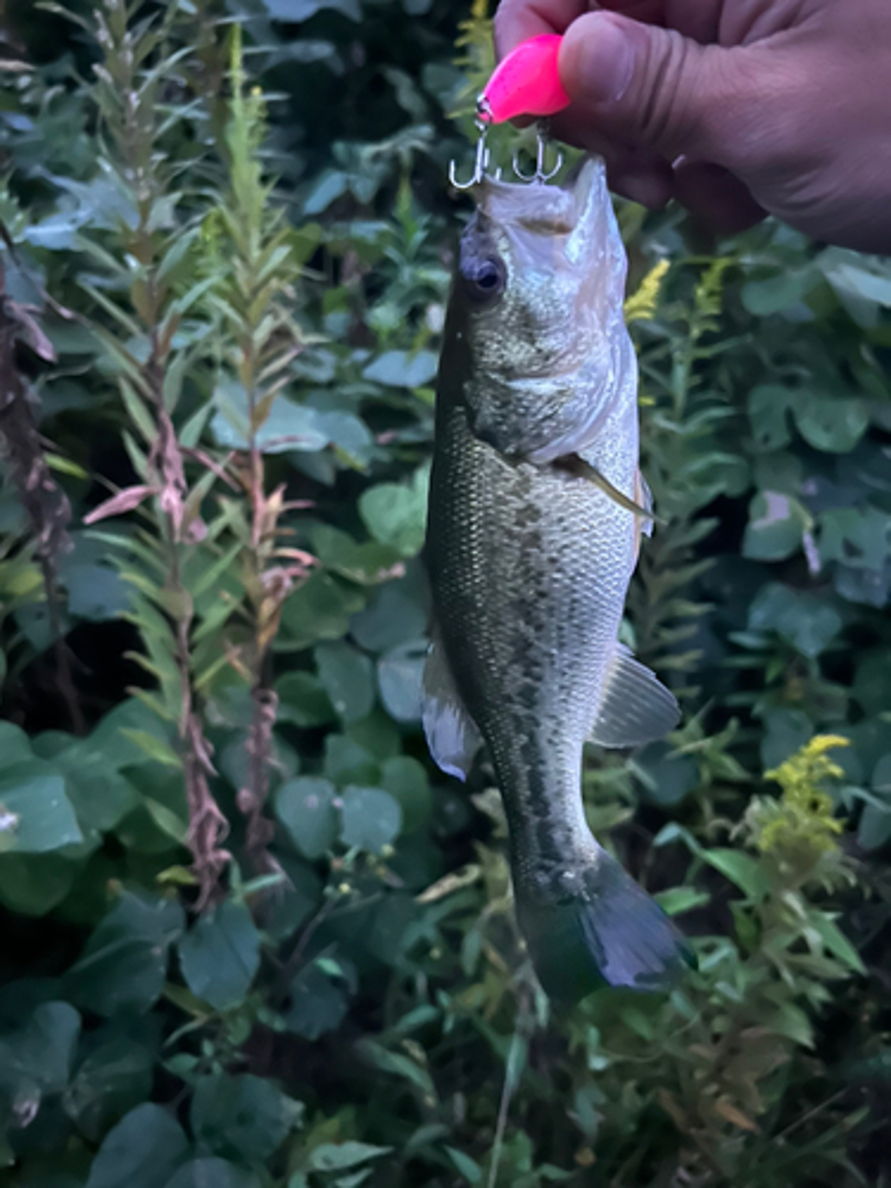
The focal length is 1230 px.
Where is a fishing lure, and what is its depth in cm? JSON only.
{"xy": [521, 98], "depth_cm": 28.4}
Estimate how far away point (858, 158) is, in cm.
33.8
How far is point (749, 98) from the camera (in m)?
0.318
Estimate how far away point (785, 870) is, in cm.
38.9
